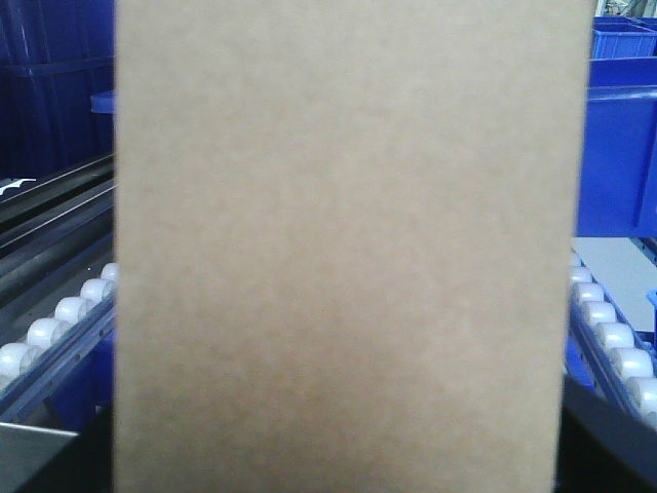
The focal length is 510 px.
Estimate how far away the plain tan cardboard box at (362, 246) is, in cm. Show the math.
True span ≈ 6.1 cm
Edges: (118, 245), (568, 247)
Apparent span = sqrt((568 - 118)^2 + (247 - 245)^2) = 450 px
Depth = focal length * true span / apparent span = 510 * 6.1 / 450 = 6.9 cm
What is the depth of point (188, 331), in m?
0.070
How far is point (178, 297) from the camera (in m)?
0.070
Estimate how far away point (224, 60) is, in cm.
6.6
